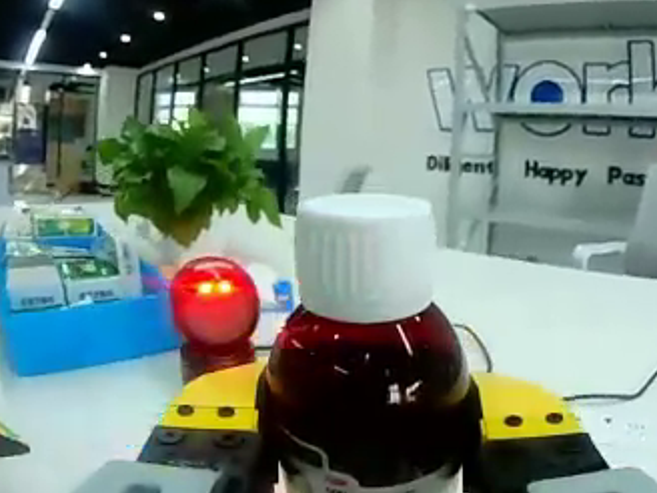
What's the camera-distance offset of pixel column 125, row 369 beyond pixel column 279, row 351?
My estimate is 0.34 m.

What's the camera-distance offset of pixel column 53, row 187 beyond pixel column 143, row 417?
My estimate is 5.05 m.

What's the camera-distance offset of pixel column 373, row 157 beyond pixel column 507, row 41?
My estimate is 0.80 m.

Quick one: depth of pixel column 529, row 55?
Around 2.22 m.

